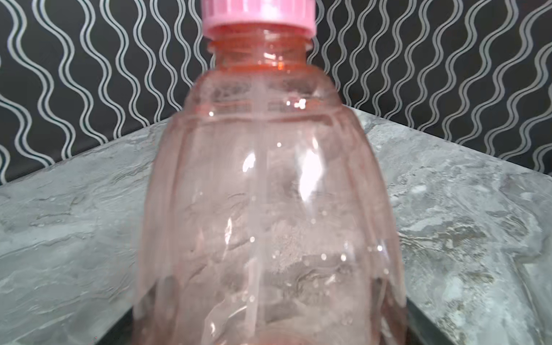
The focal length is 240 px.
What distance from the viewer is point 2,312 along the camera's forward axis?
22.1 cm

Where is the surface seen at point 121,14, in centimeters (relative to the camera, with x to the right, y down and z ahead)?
(-24.8, -23.8, 37.6)

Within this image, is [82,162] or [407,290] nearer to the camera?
[407,290]

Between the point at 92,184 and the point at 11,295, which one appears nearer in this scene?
the point at 11,295

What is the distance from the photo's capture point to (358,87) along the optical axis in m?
0.623

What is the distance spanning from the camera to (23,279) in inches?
9.50

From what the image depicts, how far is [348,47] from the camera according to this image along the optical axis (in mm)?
588

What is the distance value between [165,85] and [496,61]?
638 millimetres

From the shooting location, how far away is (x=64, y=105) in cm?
35.9

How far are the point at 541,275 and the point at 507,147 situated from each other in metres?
0.311

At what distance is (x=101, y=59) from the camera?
14.81 inches

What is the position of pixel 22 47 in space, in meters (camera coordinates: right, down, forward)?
(-0.323, -0.150, 0.302)

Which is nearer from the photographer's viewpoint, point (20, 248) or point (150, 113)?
point (20, 248)

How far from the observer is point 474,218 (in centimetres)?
35.2

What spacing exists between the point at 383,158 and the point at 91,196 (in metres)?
0.456

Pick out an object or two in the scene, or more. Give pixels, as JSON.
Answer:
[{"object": "translucent pink spray bottle", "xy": [266, 212]}, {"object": "clear dip tube", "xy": [258, 174]}]

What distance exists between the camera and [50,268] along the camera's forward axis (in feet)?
0.820

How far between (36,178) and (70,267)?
165 millimetres
